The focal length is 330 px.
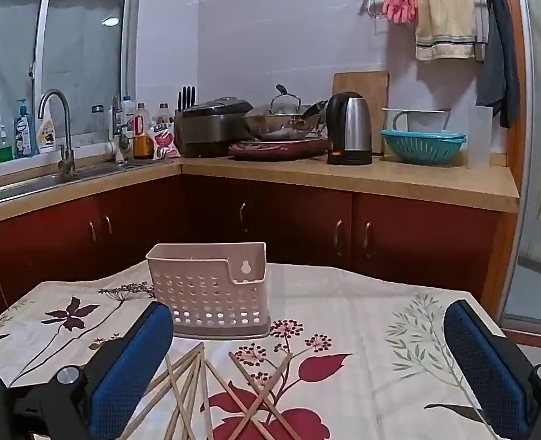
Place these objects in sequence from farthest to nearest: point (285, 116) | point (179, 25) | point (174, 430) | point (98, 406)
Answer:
1. point (179, 25)
2. point (285, 116)
3. point (174, 430)
4. point (98, 406)

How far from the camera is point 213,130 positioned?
51.36 inches

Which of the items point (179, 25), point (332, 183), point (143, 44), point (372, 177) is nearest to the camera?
point (372, 177)

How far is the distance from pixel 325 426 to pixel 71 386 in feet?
1.164

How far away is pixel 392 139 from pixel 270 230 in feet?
1.657

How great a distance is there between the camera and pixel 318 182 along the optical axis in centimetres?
87.5

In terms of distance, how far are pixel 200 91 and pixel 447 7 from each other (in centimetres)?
145.8

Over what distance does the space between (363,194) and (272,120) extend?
51.7 centimetres

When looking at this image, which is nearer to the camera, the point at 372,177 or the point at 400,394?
the point at 400,394

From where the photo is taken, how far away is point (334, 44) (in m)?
1.303

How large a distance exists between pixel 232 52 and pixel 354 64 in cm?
74.8

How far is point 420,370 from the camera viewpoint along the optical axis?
1.310ft

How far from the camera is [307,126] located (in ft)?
3.909

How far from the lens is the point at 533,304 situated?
121.9cm

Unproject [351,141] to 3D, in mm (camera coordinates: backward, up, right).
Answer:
(-968, 240, 245)

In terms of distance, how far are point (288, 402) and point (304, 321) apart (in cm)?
18.8

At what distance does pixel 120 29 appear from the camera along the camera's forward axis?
155.4 centimetres

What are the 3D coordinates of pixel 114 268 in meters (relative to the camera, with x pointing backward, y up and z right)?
(-1.053, -0.170, -0.550)

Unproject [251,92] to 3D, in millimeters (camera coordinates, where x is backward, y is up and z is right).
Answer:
(-1652, 673, -114)

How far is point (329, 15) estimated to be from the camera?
127.3 cm

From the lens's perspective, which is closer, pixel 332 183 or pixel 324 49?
pixel 332 183

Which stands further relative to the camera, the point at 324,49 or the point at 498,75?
the point at 324,49

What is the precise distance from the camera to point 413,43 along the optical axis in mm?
1091
